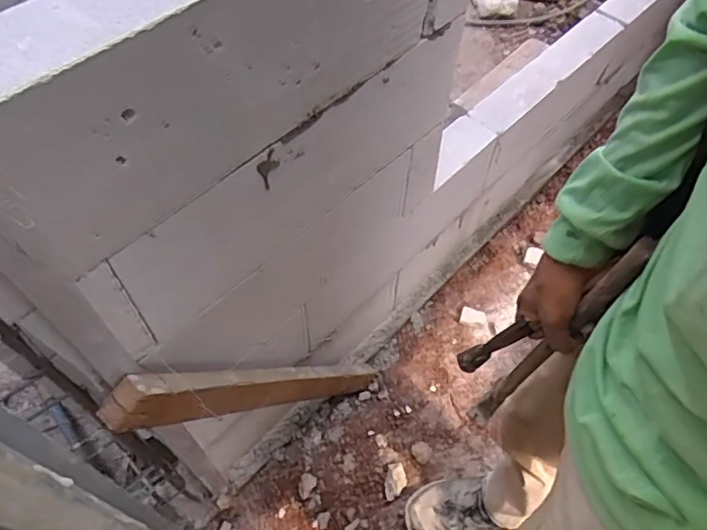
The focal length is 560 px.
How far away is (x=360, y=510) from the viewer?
1.204m

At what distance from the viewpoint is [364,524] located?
3.896 ft

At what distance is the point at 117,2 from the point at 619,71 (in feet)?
5.449

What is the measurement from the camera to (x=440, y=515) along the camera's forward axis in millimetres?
1143

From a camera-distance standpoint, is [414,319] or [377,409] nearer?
[377,409]

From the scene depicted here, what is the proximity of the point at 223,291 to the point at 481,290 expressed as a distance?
955mm

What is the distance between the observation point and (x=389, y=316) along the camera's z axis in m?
1.431

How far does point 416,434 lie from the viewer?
1.302 m

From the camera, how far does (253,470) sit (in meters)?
1.234

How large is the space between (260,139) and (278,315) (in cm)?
39.4

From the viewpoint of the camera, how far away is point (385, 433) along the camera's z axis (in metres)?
1.302

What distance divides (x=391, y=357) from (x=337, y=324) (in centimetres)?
32.5

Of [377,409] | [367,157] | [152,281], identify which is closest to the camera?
[152,281]

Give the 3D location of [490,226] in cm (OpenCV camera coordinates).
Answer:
(40.0, -11.2, 162.0)

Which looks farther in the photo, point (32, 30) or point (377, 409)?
point (377, 409)

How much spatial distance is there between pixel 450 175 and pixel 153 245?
2.441 feet

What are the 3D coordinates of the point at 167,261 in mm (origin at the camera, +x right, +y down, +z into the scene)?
(-208, -4, 620)

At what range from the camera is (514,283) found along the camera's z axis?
1.562m

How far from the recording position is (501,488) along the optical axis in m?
1.039

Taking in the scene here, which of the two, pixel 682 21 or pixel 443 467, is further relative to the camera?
pixel 443 467

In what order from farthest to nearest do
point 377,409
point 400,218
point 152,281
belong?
point 377,409, point 400,218, point 152,281

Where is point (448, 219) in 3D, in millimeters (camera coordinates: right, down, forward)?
(227, -108, 1323)

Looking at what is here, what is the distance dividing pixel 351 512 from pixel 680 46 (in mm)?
1086
